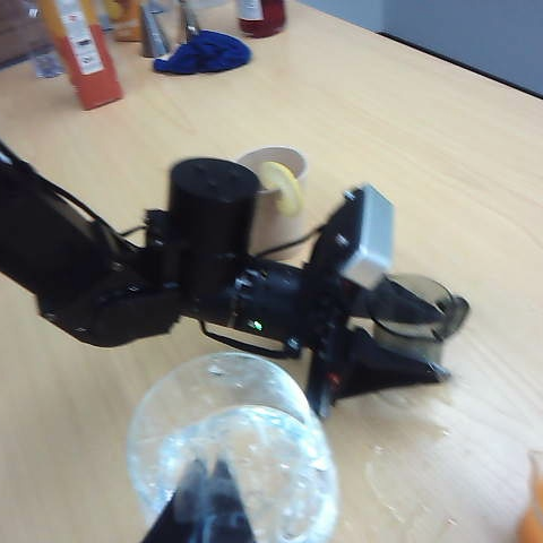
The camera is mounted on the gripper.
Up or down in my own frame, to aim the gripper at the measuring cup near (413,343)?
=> It's down in the gripper's frame.
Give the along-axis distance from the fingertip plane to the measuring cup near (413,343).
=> About 8.5 in along the axis.
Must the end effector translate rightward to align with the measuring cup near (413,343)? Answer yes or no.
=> Yes.
